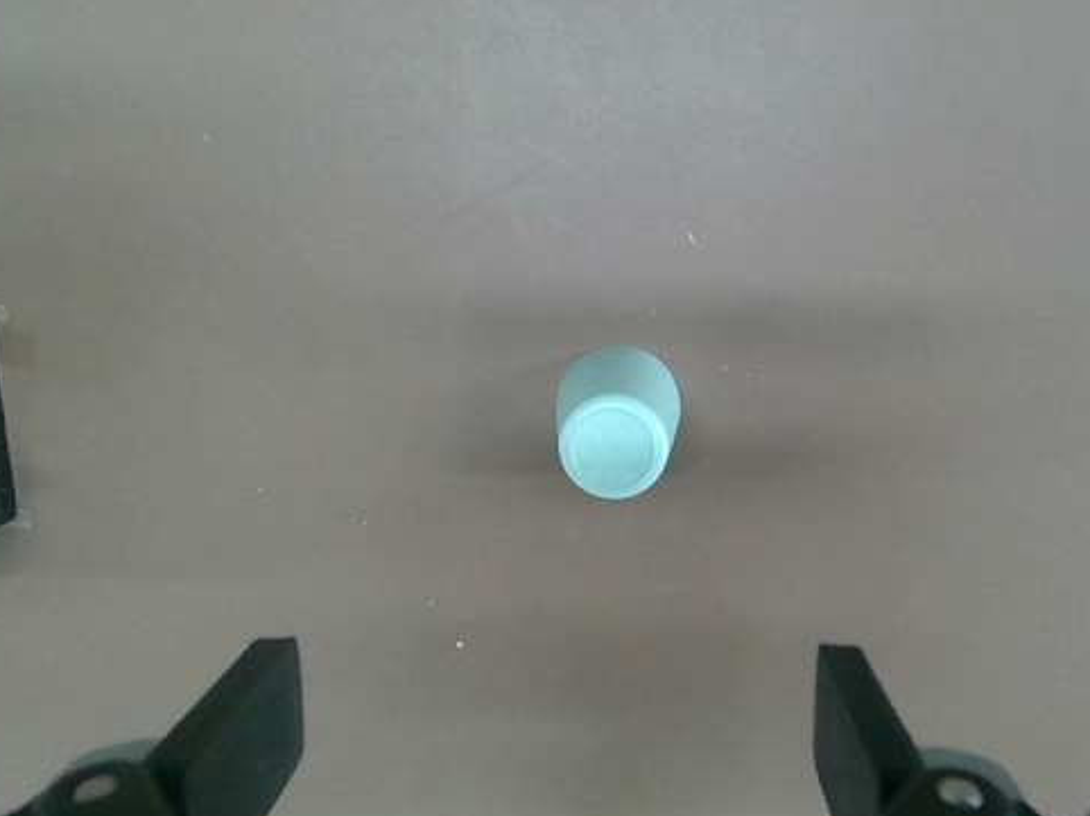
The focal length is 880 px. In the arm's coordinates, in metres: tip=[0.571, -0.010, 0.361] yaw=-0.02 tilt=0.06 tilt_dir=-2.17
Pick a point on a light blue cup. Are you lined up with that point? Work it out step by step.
Light blue cup: pixel (616, 412)
Where the gripper would land: (619, 350)
Gap right in the image ≈ -0.001 m
Gap up in the image ≈ -0.019 m
Image right, in the arm's axes = (cos(yaw), sin(yaw)) = (cos(-0.02), sin(-0.02)) = (1.000, -0.020)
Image up, in the arm's axes = (-sin(yaw), cos(yaw)) = (0.020, 1.000)
Move = gap right × image right + gap up × image up = -0.001 × (1.000, -0.020) + (-0.019) × (0.020, 1.000) = (-0.001, -0.019) m
Target = tip + move = (0.571, -0.010) + (-0.001, -0.019) = (0.570, -0.029) m
Distance to move = √((-0.001)² + (-0.019)²) = 0.019 m
Lined up (within 0.02 m)? 0.019 < 0.02, so yes
